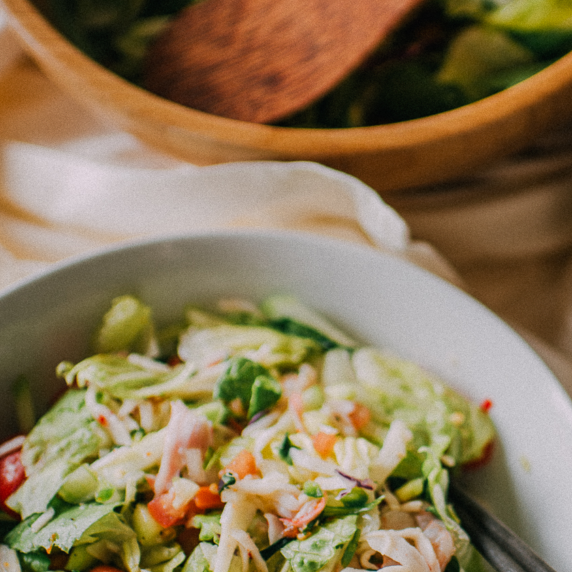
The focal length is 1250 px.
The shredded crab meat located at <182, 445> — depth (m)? The depth is 0.403 metres.
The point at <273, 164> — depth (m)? The depth is 0.457 metres.
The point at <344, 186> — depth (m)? The depth is 0.461 metres.
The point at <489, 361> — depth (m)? The depth is 0.440 metres.
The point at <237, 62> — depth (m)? The depth is 0.494 metres.
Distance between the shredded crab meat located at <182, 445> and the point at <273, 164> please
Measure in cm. It comes to 11.2 centimetres.
